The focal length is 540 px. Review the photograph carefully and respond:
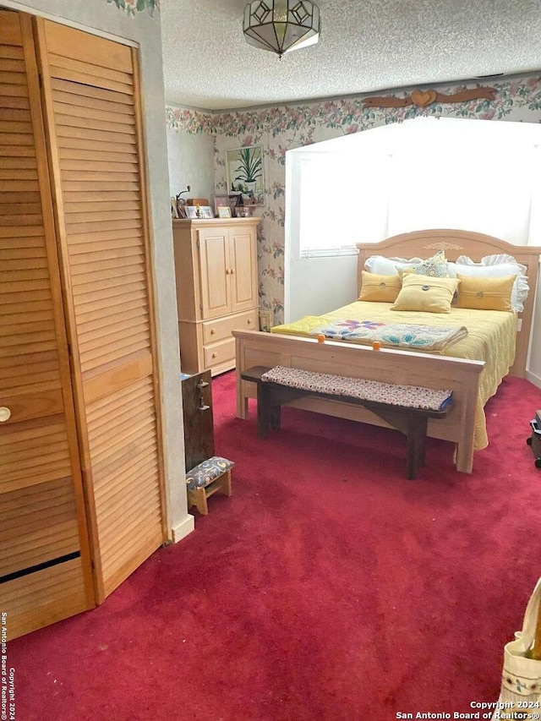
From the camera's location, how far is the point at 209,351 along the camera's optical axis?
4.49m

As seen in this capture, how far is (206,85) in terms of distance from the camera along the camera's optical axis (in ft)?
12.7

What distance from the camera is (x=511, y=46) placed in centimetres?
294

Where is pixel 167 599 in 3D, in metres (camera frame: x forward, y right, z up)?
(2.02, -0.39, -0.90)

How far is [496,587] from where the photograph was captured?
81.8 inches

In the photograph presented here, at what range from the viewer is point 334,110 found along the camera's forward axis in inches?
173

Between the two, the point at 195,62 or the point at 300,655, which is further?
the point at 195,62

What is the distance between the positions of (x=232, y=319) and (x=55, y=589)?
313 centimetres

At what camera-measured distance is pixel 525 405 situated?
3961 millimetres

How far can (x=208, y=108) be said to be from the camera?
15.9 ft

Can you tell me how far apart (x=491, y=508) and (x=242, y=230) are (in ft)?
10.2

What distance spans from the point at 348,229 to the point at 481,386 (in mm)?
2719

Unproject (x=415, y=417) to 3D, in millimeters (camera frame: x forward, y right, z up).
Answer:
(2846, 767, -304)

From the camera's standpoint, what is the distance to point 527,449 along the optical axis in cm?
323

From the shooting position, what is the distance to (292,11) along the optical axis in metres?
2.26

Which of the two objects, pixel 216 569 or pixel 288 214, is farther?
pixel 288 214

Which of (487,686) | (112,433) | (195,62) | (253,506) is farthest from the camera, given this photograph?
(195,62)

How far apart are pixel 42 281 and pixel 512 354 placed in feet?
12.6

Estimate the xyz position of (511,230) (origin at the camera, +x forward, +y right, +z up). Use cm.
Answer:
(477, 214, 115)

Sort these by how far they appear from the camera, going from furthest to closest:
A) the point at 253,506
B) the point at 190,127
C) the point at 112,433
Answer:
1. the point at 190,127
2. the point at 253,506
3. the point at 112,433

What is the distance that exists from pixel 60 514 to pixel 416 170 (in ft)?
14.9

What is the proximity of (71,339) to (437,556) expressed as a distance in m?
1.70

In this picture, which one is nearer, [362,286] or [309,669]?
[309,669]
